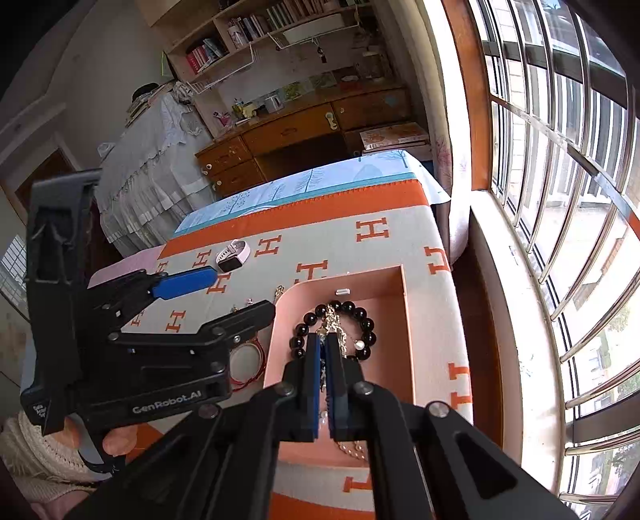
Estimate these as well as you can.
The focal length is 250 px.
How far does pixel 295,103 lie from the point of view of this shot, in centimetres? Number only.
106
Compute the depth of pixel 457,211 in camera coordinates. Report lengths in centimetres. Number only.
72
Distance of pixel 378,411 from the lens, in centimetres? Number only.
7
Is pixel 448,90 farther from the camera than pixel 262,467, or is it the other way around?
pixel 448,90
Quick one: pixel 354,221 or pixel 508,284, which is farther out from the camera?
pixel 508,284
